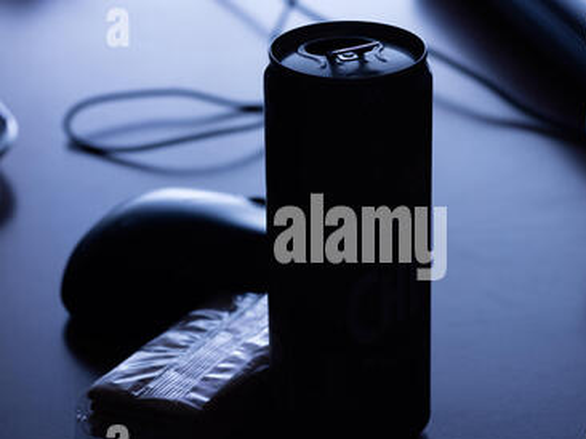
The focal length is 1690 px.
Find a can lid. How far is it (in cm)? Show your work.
Location: (348, 50)
Edge pixels: (271, 50), (425, 50)
Apparent size = 425 - 271 = 154 px
Real size ≈ 4.8 cm
Distance = focal length · real size / apparent size = 1690 · 4.8 / 154 = 52.7 cm
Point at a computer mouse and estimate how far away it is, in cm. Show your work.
Location: (165, 258)
Edge pixels: (61, 294), (264, 225)
Apparent size = √((264 - 61)² + (294 - 225)²) = 214 px
Real size ≈ 8.1 cm
Distance = focal length · real size / apparent size = 1690 · 8.1 / 214 = 64.0 cm
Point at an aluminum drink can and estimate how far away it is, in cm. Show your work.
Location: (348, 169)
Edge pixels: (348, 21), (354, 431)
Apparent size = √((354 - 348)² + (431 - 21)²) = 410 px
Real size ≈ 13.0 cm
Distance = focal length · real size / apparent size = 1690 · 13.0 / 410 = 53.6 cm
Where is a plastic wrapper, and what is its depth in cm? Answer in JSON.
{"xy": [188, 382], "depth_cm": 56.9}
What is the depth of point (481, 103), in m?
0.828
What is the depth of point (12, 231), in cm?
71.9
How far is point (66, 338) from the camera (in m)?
0.639
